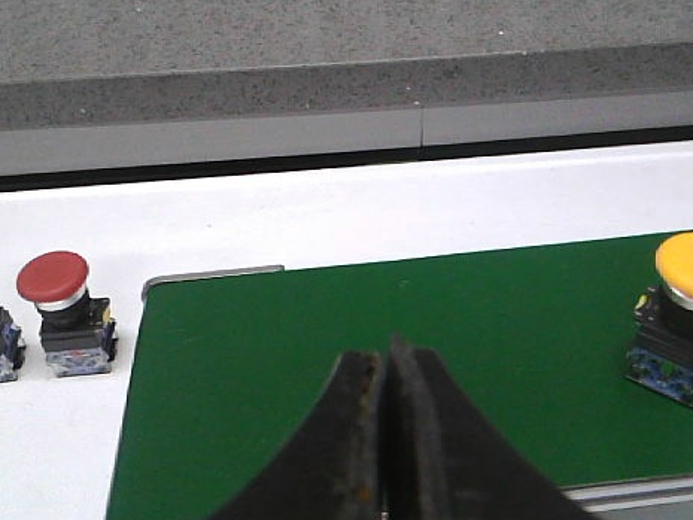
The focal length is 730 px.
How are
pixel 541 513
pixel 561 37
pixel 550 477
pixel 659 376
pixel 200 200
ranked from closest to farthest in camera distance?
pixel 541 513 → pixel 550 477 → pixel 659 376 → pixel 561 37 → pixel 200 200

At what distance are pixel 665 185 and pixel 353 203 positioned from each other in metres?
0.242

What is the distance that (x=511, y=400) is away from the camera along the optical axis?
1.132 feet

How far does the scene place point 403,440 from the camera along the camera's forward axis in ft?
0.339

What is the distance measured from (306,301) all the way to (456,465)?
32.1cm

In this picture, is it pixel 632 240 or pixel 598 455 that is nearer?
pixel 598 455

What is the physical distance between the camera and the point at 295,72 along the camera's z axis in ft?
1.749

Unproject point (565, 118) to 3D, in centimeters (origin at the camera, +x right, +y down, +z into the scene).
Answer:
(18.0, -11.6, 59.0)

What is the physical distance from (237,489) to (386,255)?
23.7 cm

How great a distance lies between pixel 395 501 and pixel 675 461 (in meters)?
0.255

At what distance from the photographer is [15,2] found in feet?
2.070

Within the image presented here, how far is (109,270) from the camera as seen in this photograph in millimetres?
528

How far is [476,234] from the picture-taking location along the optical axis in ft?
1.740

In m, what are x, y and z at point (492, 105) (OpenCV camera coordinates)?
(0.116, -0.123, 0.573)

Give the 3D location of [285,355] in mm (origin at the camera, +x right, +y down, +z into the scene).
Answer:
(-31, 48, 375)

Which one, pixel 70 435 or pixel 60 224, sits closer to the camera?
pixel 70 435

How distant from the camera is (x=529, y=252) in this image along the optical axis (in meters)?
0.416

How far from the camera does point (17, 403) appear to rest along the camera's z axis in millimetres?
451

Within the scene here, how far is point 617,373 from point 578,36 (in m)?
0.296

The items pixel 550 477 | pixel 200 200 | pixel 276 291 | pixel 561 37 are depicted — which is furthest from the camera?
pixel 200 200

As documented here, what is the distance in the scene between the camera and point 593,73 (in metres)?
0.543

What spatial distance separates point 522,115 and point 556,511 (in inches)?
21.45

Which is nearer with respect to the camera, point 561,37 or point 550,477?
point 550,477
